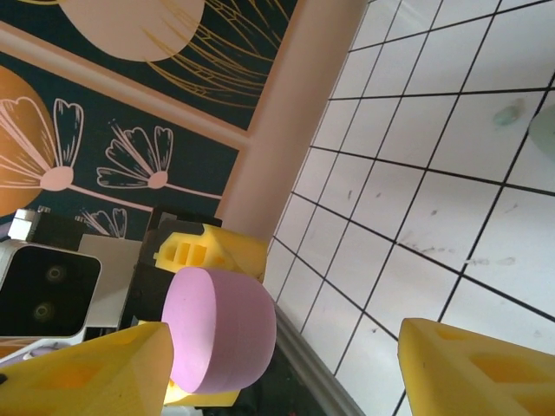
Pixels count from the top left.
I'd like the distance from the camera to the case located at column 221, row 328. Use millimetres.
About 106 mm
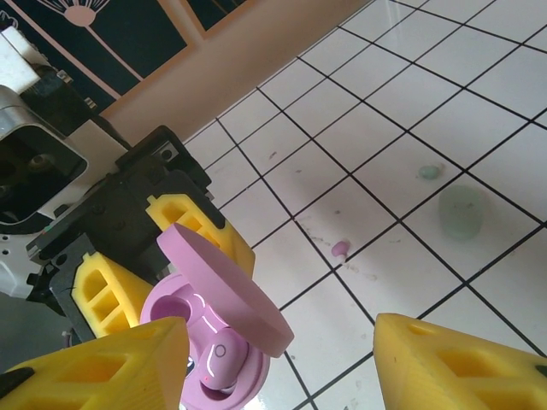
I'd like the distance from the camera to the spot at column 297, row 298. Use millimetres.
About 409 mm
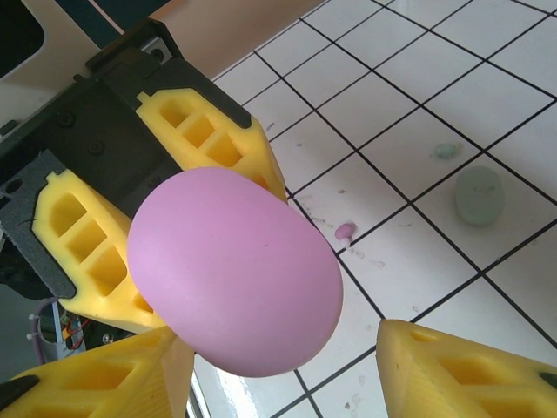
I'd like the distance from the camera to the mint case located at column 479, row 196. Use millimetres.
About 331 mm
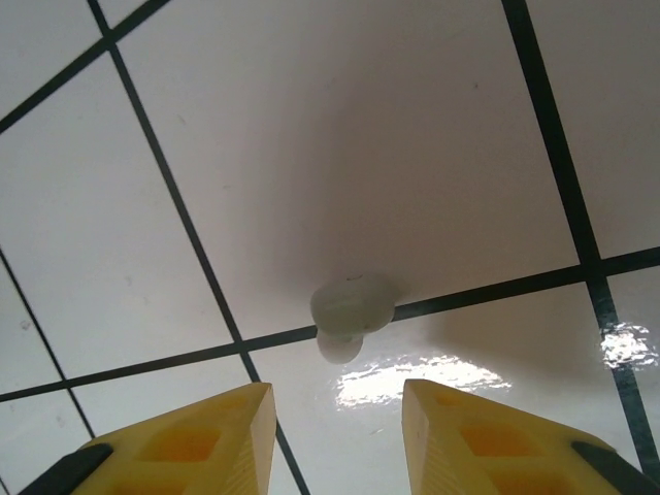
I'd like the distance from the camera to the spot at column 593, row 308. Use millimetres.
About 89 mm
